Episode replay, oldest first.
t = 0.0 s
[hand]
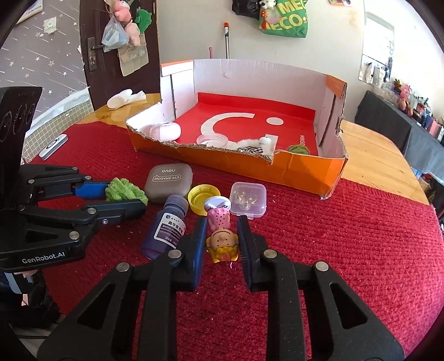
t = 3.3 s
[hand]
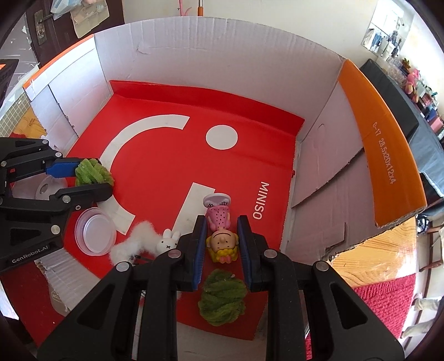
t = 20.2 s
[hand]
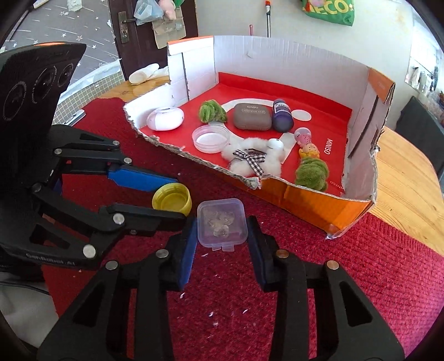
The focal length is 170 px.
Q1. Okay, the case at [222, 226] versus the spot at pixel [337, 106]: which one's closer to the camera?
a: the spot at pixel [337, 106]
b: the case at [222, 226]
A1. b: the case at [222, 226]

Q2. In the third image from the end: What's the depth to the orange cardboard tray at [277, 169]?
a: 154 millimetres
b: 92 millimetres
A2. a: 154 millimetres

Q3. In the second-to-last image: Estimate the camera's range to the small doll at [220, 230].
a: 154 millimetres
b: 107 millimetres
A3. b: 107 millimetres

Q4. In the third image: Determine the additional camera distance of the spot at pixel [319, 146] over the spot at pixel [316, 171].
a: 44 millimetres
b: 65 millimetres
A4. b: 65 millimetres

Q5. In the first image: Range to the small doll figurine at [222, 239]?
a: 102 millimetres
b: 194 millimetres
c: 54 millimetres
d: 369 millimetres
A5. a: 102 millimetres

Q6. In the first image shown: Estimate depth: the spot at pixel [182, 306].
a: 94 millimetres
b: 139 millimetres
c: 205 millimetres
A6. a: 94 millimetres

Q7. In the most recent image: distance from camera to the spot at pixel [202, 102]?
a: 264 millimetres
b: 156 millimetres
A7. a: 264 millimetres

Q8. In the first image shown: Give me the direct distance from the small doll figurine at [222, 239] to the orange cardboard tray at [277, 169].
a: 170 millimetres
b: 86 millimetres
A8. b: 86 millimetres

